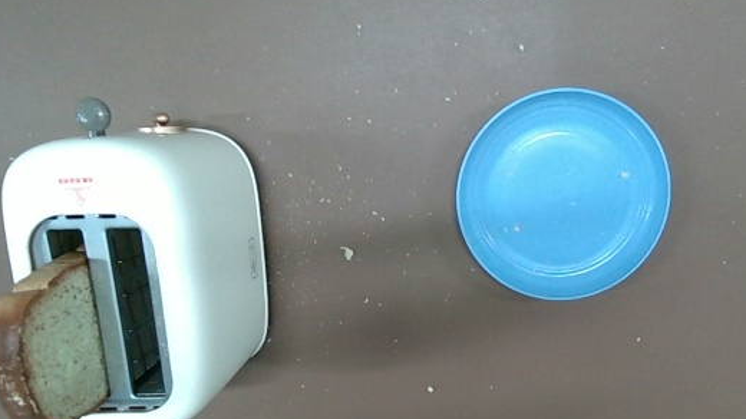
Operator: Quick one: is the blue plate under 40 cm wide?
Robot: Yes
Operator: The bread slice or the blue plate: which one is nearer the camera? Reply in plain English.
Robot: Of the bread slice and the blue plate, the shallower in depth is the bread slice.
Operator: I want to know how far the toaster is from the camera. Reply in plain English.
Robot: The camera depth at the toaster is 37.8 cm.
